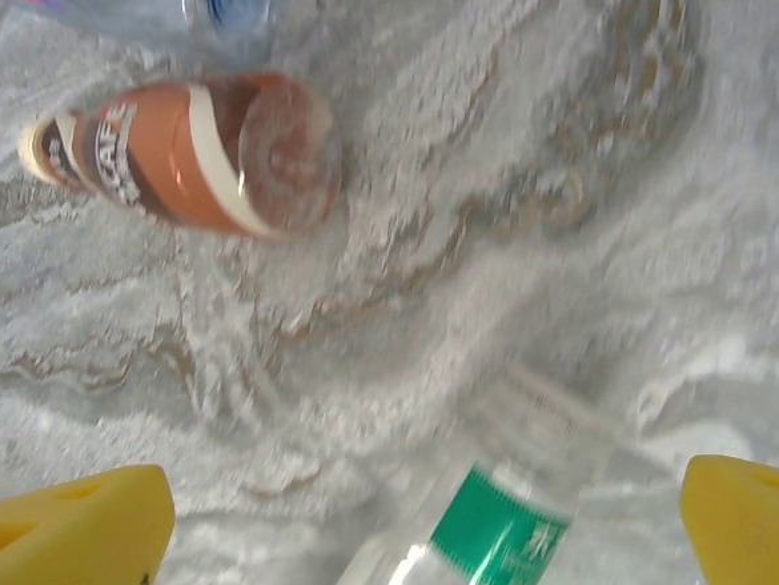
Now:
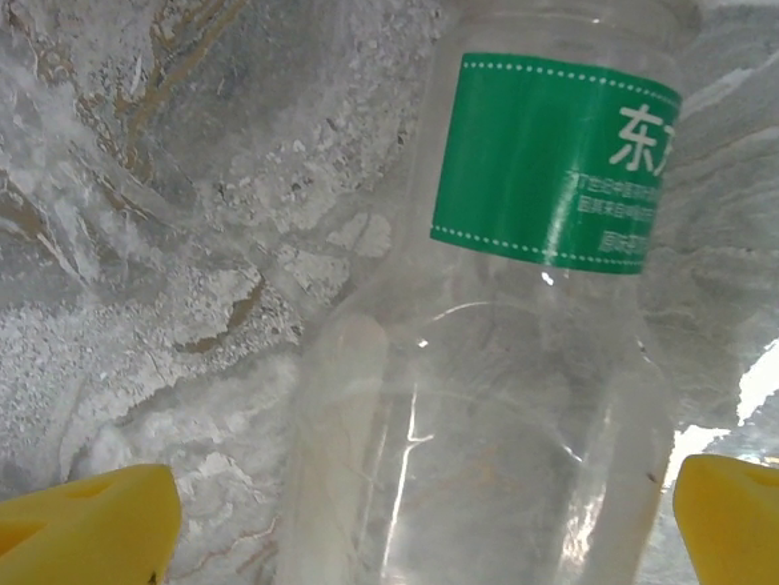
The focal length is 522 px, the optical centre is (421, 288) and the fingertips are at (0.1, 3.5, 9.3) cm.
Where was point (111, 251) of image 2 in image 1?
[229, 408]
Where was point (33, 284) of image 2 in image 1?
[167, 403]
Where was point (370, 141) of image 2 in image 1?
[417, 425]
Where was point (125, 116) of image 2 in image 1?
[277, 339]
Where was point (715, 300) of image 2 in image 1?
out of view
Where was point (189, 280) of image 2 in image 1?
[271, 451]
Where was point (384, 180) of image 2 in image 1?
[416, 451]
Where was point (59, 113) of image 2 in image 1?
[237, 316]
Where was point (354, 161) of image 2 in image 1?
[404, 431]
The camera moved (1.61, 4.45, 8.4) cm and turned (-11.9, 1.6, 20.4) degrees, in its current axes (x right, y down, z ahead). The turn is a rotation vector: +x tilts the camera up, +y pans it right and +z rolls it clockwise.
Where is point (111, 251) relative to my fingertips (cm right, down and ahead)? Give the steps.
Same point in image 1: (229, 408)
Lens distortion: small
Without the rotation = (229, 408) rotated by (11.9, -1.6, -20.4) degrees = (254, 360)
Parallax in x = 254 - 111 = 143 px
Pixels from centre = 254 - 421 = -167 px
Depth = (focal length * move right - pixels from centre * move ahead) / parallax = (522 * 1.61 - (-167) * 8.4) / 143 = (840.42 - (-1402.8)) / 143 = 2243.22 / 143 = 15.7 cm
Right of the camera = (x - centre x) * depth / focal length = (111 - 421) * 15.7 / 522 = -9.3 cm
Down from the camera = (y - centre y) * depth / focal length = (251 - 288) * 15.7 / 522 = -1.1 cm
From the fingertips = (right, down, depth) - fingertips = (-9.3, -1.1, 15.7) - (0.1, 3.5, 9.3) = (-9.4, -4.6, 6.4) cm
Between the fingers? no
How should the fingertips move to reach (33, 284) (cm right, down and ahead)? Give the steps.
Same point in image 1: (167, 403)
Lens distortion: small
Without the rotation = (167, 403) rotated by (11.9, -1.6, -20.4) degrees = (196, 377)
Parallax in x = 196 - 33 = 163 px
Pixels from centre = 196 - 421 = -225 px
Depth = (focal length * move right - pixels from centre * move ahead) / parallax = (522 * 1.61 - (-225) * 8.4) / 163 = (840.42 - (-1890)) / 163 = 2730.42 / 163 = 16.8 cm
Right of the camera: about -12.7 cm
Down from the camera: about -0.1 cm
From the fingertips = (right, down, depth) - fingertips = (-12.7, -0.1, 16.8) - (0.1, 3.5, 9.3) = (-12.8, -3.6, 7.5) cm
Between the fingers? no
